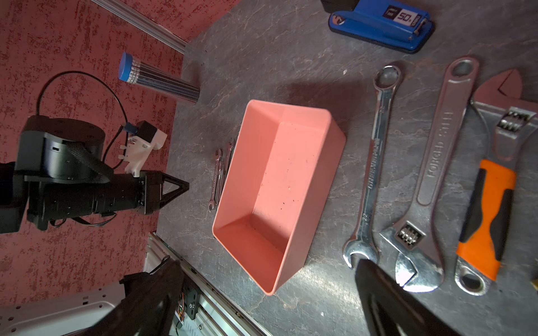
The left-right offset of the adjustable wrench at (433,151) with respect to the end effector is 192 millimetres right.
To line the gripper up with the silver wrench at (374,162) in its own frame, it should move 146 millimetres right and 24 millimetres down.
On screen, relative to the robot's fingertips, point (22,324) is lower.
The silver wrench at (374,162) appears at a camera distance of 256 millimetres.
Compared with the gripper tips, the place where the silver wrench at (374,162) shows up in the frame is higher.
